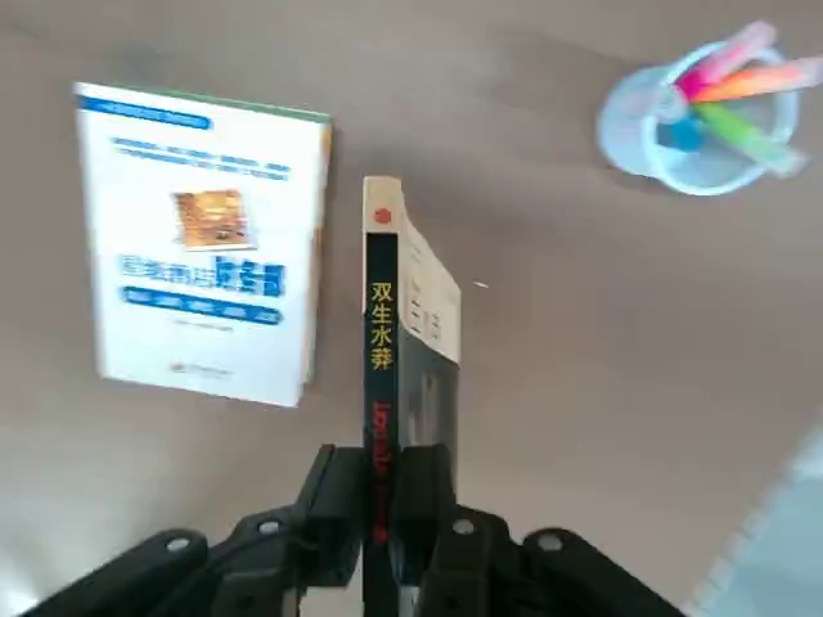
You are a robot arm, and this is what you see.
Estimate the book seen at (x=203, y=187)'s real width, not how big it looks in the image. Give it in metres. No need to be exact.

0.18

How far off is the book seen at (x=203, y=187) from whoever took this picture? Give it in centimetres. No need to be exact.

37

